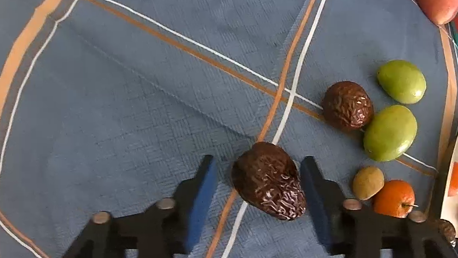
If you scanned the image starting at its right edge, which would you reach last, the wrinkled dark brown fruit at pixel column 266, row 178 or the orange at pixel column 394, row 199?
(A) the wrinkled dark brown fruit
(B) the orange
(A) the wrinkled dark brown fruit
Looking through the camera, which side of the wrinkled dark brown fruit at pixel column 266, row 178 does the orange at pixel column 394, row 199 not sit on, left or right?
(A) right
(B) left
(B) left
